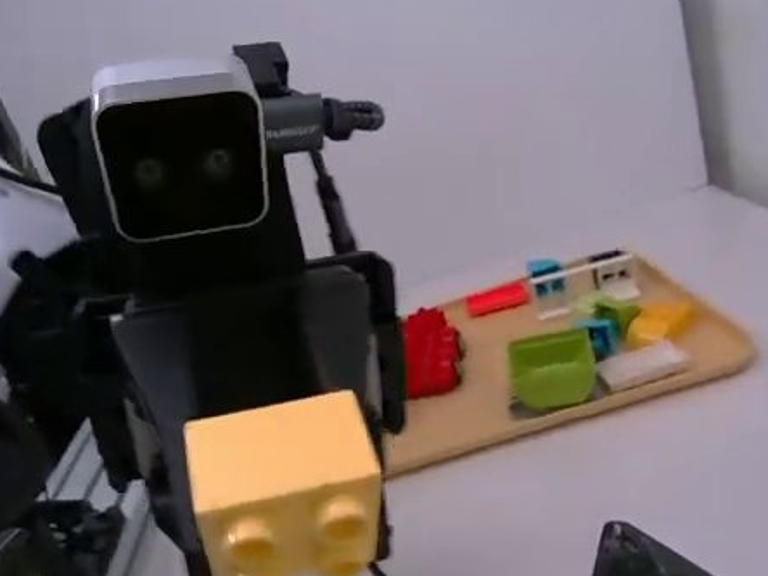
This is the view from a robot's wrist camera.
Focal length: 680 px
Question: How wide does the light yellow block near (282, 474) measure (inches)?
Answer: 1.3

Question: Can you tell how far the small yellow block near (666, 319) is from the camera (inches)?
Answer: 22.5

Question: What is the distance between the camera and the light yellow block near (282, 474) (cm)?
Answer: 11.6

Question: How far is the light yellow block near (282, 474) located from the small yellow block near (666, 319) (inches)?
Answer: 21.6

